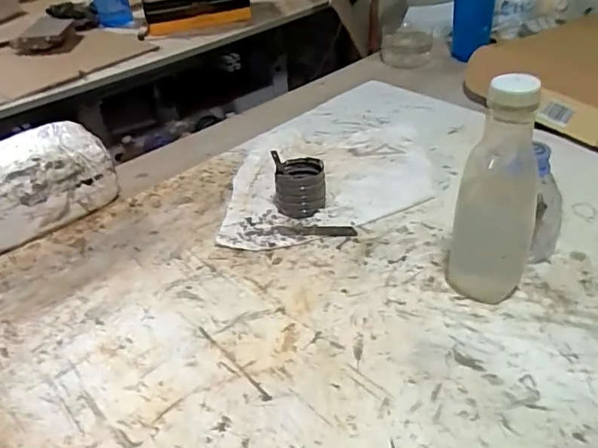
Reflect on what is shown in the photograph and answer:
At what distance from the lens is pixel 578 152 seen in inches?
28.89

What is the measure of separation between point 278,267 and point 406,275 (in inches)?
5.85

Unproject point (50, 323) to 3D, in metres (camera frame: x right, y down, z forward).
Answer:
(-0.275, 0.111, 0.572)

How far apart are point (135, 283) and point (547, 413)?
1.475 feet

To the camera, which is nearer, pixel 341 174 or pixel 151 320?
pixel 151 320

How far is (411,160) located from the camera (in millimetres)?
753

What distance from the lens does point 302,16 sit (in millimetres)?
1563

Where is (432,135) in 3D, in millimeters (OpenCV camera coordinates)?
(211, -140, 816)

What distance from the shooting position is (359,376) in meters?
0.476

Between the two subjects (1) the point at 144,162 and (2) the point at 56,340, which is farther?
(1) the point at 144,162

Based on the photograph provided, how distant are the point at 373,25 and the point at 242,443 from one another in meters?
1.583

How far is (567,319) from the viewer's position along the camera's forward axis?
1.677ft

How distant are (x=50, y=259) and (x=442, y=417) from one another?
514 mm

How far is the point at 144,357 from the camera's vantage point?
52.0 centimetres

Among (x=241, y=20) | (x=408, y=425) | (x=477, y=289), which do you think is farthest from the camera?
(x=241, y=20)

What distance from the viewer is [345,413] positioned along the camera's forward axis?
44.9 cm

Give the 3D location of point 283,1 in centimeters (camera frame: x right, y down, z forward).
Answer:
(-5.2, -76.8, 178.2)

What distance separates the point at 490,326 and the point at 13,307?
527 mm

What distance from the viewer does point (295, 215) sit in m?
0.685

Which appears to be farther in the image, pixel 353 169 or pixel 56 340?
pixel 353 169

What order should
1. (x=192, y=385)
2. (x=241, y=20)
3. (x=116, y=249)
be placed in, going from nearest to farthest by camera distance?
(x=192, y=385)
(x=116, y=249)
(x=241, y=20)

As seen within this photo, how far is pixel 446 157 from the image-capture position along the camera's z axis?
76.3 centimetres

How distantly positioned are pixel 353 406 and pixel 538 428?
15.2 cm
